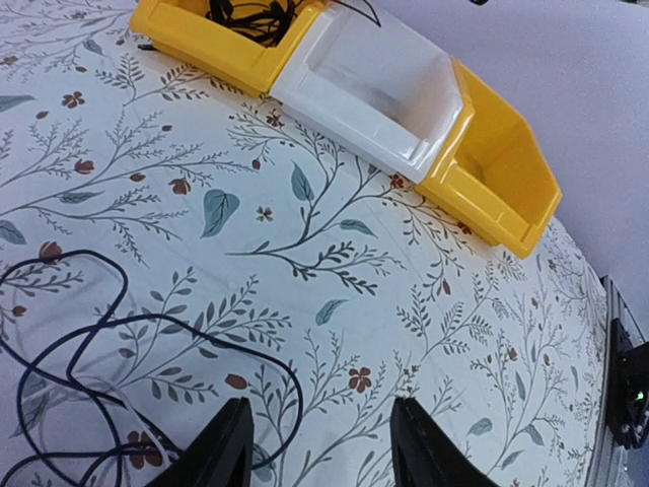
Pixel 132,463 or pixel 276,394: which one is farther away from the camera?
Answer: Pixel 276,394
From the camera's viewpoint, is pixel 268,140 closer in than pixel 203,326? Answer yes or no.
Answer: No
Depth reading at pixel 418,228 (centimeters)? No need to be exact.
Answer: 25 cm
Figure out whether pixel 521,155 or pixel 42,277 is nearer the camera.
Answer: Pixel 42,277
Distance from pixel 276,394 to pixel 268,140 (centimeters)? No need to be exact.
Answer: 16 cm
